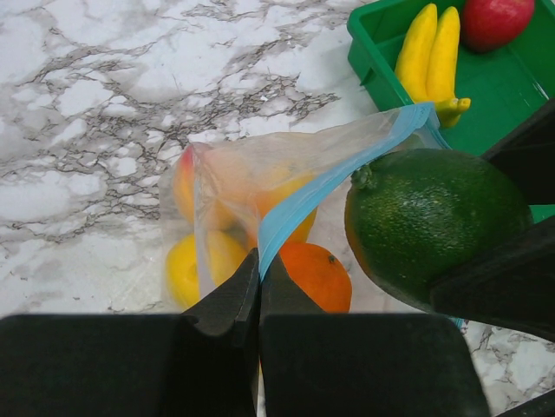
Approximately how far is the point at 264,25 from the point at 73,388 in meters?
0.47

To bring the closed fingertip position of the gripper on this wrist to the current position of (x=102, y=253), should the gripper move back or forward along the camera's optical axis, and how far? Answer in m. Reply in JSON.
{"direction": "forward", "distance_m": 0.187}

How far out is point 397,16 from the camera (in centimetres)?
39.8

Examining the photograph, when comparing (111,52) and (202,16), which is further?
(202,16)

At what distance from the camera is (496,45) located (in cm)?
41.4

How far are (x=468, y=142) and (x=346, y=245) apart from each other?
203 millimetres

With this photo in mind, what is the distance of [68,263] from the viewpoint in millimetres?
331

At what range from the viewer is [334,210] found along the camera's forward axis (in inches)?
14.65

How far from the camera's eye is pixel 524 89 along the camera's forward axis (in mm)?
436

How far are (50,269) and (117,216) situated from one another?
79mm

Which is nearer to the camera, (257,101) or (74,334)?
(74,334)

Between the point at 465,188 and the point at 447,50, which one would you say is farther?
the point at 447,50

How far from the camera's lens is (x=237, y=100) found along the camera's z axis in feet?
1.29

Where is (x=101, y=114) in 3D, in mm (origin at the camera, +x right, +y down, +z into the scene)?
(-197, -109, 373)

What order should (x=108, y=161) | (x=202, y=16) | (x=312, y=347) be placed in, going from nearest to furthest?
(x=312, y=347), (x=108, y=161), (x=202, y=16)

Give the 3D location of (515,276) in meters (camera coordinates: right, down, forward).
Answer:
(0.069, 0.019, 0.098)

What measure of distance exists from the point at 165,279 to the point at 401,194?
0.913 feet

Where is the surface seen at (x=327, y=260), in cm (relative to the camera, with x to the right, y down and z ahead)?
(3.5, 3.5, 25.5)

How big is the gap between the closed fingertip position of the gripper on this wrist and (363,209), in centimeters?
4.9

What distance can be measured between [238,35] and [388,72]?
0.627ft

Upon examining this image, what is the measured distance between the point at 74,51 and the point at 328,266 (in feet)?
1.25

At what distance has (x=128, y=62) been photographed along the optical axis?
15.45 inches

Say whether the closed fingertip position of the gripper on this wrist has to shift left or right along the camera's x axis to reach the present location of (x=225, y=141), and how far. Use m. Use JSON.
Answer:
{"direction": "left", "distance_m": 0.055}

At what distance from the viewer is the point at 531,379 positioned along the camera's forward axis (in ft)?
1.14

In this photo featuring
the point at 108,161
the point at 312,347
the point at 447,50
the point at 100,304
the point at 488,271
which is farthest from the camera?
the point at 447,50

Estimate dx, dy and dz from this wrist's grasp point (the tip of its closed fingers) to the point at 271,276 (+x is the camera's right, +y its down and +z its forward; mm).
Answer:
(4, 1, -41)

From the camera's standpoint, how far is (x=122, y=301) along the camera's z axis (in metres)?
0.33
